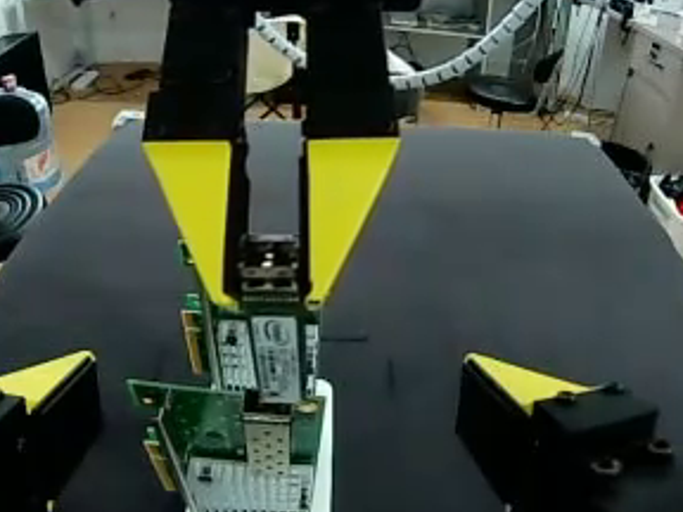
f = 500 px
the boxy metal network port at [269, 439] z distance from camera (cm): 16.3
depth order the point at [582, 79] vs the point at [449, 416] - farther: point at [582, 79]
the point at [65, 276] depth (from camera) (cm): 39.2
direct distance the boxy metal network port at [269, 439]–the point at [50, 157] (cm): 197.5
